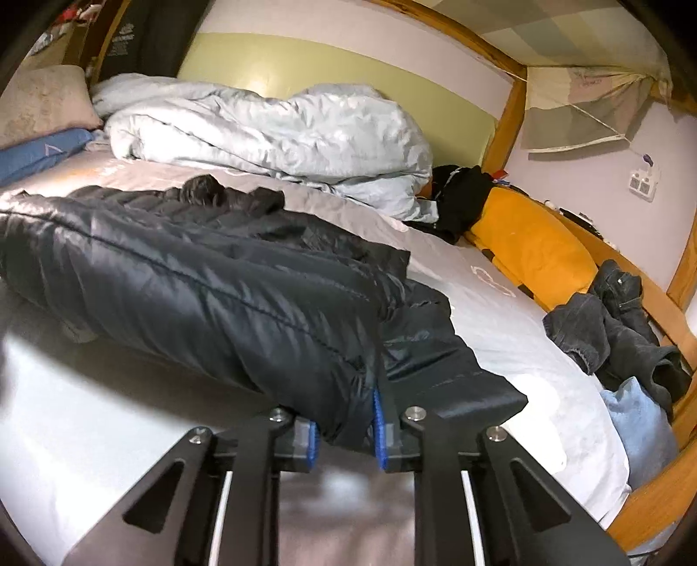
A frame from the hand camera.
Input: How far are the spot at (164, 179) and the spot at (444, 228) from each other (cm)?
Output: ~75.4 centimetres
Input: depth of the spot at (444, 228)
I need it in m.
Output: ~0.711 metres
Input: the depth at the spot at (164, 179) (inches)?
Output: ~19.1 inches
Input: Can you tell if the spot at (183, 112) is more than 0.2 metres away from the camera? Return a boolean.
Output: True
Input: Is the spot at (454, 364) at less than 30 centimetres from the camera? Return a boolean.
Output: True
